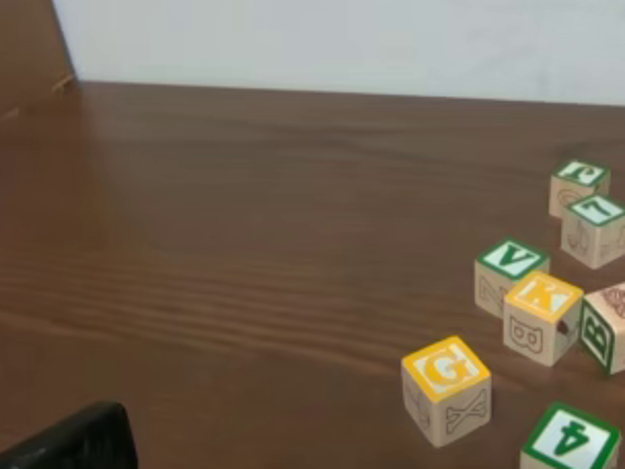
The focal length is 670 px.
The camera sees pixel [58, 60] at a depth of 0.747 m.
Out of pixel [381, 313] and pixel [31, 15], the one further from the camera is pixel [31, 15].
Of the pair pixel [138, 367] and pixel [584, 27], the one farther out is pixel [584, 27].
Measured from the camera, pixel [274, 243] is 0.448 m away.
